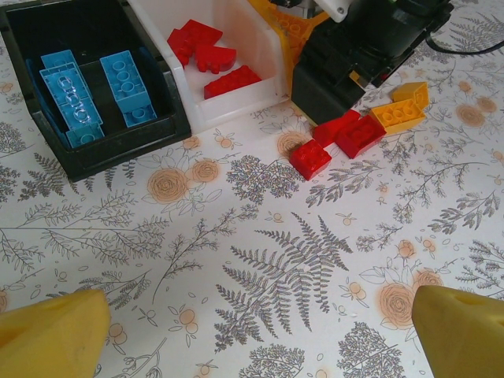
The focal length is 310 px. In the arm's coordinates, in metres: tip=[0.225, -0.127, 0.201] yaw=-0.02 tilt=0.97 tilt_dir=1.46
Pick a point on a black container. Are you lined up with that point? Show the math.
Black container: at (97, 29)
Where the gripper would land if it went straight down: (232, 340)
Gap right in the picture ≈ -0.163 m
Gap up in the picture ≈ 0.314 m
Picture right, in the arm's axes = (cos(yaw), sin(yaw)) = (cos(-0.02), sin(-0.02)) = (1.000, -0.020)
Picture up, in the arm's axes = (-sin(yaw), cos(yaw)) = (0.020, 1.000)
Move = gap right * picture right + gap up * picture up = -0.163 * (1.000, -0.020) + 0.314 * (0.020, 1.000) = (-0.157, 0.317) m
Target = tip + move = (0.225, -0.127) + (-0.157, 0.317) = (0.068, 0.190) m
Length of the move = sqrt((-0.157)^2 + 0.317^2) = 0.354 m
Lined up (within 0.02 m)? 0.354 >= 0.02, so no
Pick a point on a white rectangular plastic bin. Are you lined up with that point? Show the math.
White rectangular plastic bin: at (254, 41)
Where the gripper would land if it went straight down: (232, 340)
Gap right in the picture ≈ 0.015 m
Gap up in the picture ≈ 0.299 m
Picture right, in the arm's axes = (cos(yaw), sin(yaw)) = (cos(-0.02), sin(-0.02)) = (1.000, -0.020)
Picture up, in the arm's axes = (-sin(yaw), cos(yaw)) = (0.020, 1.000)
Move = gap right * picture right + gap up * picture up = 0.015 * (1.000, -0.020) + 0.299 * (0.020, 1.000) = (0.021, 0.299) m
Target = tip + move = (0.225, -0.127) + (0.021, 0.299) = (0.246, 0.172) m
Length of the move = sqrt(0.021^2 + 0.299^2) = 0.300 m
Lined up (within 0.02 m)? 0.300 >= 0.02, so no
